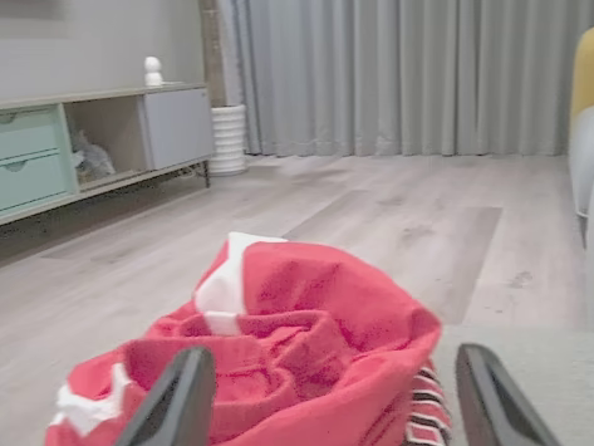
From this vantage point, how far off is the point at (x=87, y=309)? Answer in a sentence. Its depth is about 1.62 m.
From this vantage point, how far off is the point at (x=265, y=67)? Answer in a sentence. Its depth is about 4.06 m.
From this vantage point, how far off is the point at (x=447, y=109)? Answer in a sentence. Its depth is about 3.71 m.
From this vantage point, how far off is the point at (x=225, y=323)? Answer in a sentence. Its depth is about 0.32 m.
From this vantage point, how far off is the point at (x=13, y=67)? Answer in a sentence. Its depth is about 2.49 m.
